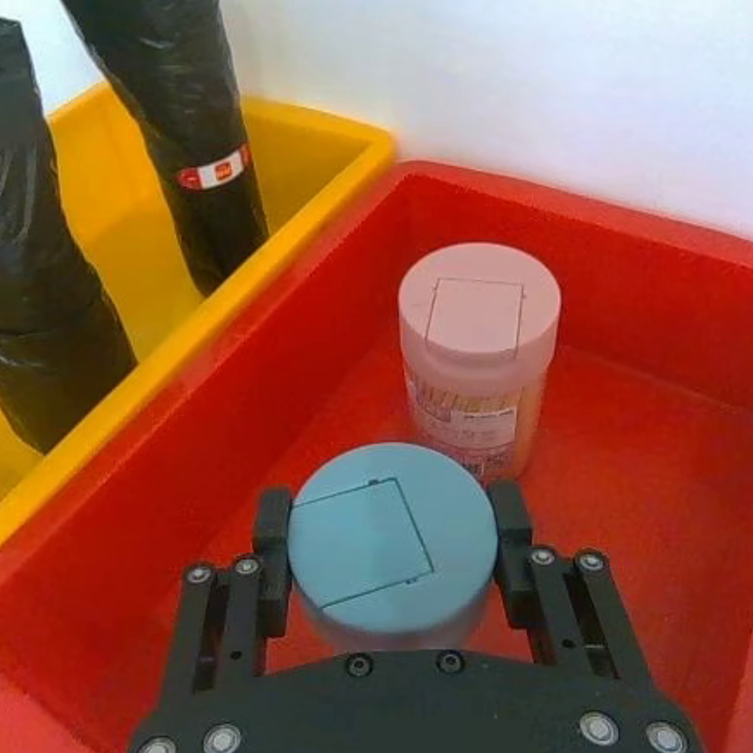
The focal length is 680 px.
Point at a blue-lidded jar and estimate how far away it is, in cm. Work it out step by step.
Pixel: (387, 539)
Edges: (287, 539), (498, 539)
Span in pixels = 498 − 287 = 211 px
True span ≈ 4.6 cm
Distance = focal length × true span / span in pixels = 680 × 4.6 / 211 = 14.8 cm
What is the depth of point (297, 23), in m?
0.302
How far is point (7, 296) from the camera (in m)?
0.206
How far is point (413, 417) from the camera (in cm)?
24.3
